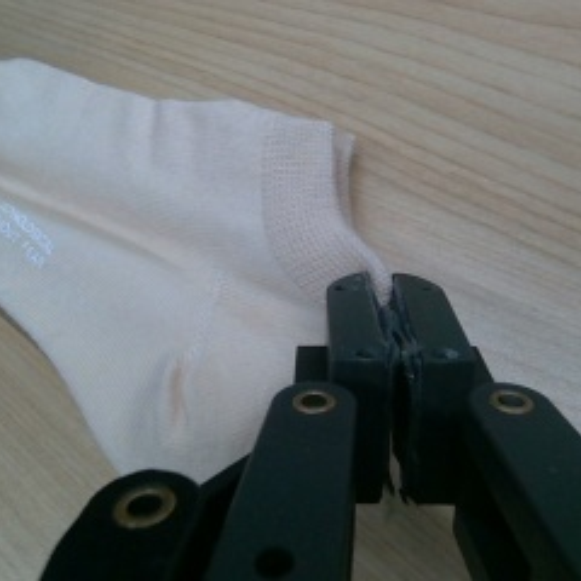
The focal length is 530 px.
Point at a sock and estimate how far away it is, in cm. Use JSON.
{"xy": [136, 214], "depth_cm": 13.9}
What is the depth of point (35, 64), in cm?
17.8
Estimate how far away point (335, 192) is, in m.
0.12
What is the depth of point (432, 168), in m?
0.14
